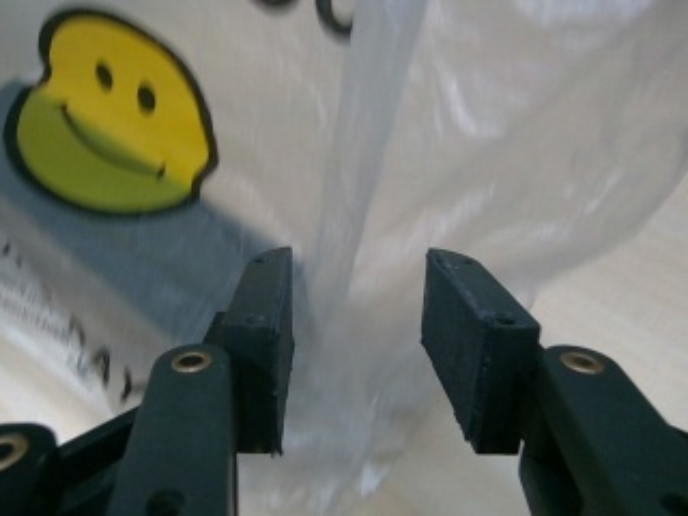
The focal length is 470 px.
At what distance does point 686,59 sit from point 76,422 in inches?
14.14

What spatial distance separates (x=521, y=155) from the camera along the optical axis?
23.9 centimetres

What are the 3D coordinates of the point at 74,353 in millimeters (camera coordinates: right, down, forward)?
(-118, 42, 197)

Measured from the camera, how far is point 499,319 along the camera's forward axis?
0.078 metres

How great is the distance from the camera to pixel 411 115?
0.236m

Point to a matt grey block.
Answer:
(134,248)

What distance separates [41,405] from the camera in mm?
188

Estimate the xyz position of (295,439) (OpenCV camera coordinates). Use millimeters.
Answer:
(-19, 72, 183)

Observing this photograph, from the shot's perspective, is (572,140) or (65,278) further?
(572,140)

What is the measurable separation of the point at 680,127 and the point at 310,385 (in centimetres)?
23.6

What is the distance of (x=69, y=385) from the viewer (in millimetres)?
193

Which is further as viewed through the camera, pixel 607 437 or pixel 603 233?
pixel 603 233

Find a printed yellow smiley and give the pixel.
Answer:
(112, 115)

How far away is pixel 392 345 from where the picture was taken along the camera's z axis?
0.659 feet

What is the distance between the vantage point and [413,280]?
0.213 m

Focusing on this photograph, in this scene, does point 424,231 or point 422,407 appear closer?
point 422,407

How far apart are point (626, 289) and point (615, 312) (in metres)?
0.014

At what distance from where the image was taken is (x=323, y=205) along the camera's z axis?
21.9cm

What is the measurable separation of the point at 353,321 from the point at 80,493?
0.152 meters
